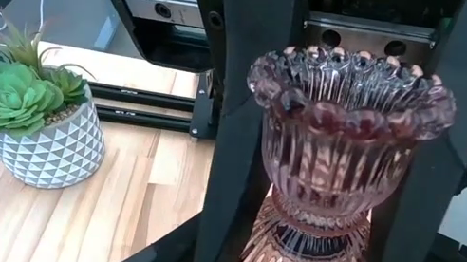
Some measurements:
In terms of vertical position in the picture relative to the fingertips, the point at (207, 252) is further down.
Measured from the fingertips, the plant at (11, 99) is 39.3 centimetres away.
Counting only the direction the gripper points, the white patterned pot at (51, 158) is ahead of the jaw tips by 28.1 centimetres.
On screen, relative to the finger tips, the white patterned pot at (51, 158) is higher.
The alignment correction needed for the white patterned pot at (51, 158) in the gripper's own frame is 29.6 centimetres to the left and 6.6 centimetres down.
